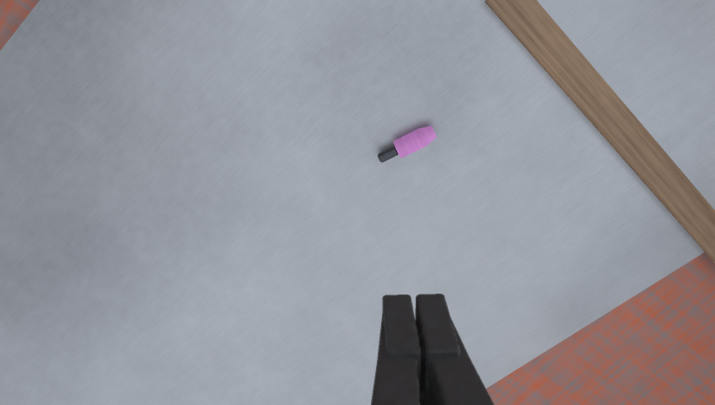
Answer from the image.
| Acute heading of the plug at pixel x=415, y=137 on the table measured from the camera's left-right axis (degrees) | 28 |
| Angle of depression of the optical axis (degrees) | 69 |
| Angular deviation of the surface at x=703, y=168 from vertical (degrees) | 90 |
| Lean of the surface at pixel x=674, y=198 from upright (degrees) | 90 |
